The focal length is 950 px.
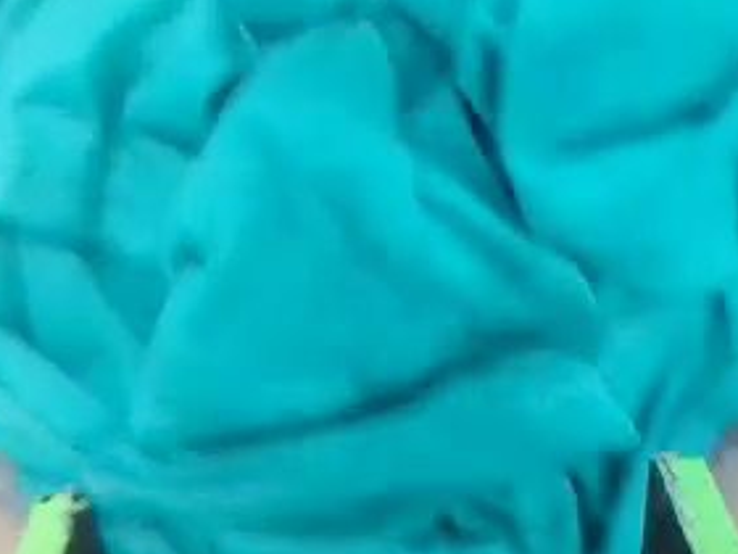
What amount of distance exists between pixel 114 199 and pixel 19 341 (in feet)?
0.108

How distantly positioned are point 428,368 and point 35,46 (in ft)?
0.308

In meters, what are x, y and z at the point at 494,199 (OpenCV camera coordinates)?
(0.021, -0.013, 0.158)

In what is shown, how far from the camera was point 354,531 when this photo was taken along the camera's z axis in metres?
0.180

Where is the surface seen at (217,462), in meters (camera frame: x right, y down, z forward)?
(-0.027, 0.032, 0.162)

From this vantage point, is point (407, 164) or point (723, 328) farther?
point (723, 328)

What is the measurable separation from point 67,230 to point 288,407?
0.174ft

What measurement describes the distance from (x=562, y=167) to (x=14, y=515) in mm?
177

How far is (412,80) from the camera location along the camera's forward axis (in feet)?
0.511

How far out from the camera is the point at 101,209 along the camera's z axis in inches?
6.79

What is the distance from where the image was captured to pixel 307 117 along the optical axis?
5.99 inches

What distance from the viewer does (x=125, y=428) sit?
0.530 ft

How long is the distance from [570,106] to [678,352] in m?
0.062

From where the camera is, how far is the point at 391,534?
0.182 m

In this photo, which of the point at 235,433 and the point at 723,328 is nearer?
the point at 235,433

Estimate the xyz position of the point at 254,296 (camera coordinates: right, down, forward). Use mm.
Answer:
(-19, 3, 153)

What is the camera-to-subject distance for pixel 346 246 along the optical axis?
15.4cm

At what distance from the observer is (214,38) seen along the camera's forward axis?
0.530ft

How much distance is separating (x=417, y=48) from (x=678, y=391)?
0.287 ft

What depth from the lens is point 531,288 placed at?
0.161 metres

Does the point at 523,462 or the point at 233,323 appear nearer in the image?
the point at 233,323
